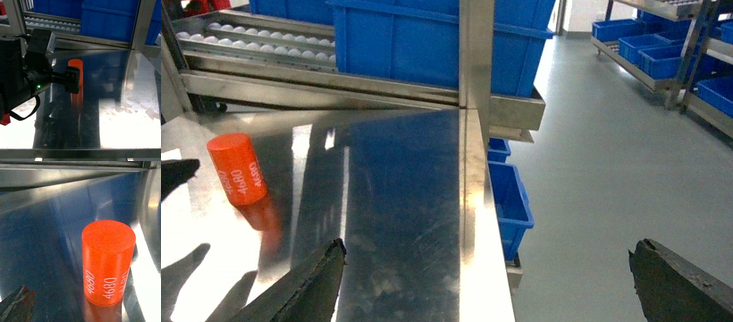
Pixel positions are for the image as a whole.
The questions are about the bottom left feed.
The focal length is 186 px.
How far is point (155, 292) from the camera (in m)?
0.22
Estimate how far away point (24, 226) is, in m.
0.33
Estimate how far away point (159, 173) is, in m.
0.53
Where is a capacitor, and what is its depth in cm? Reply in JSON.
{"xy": [108, 261], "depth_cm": 15.3}
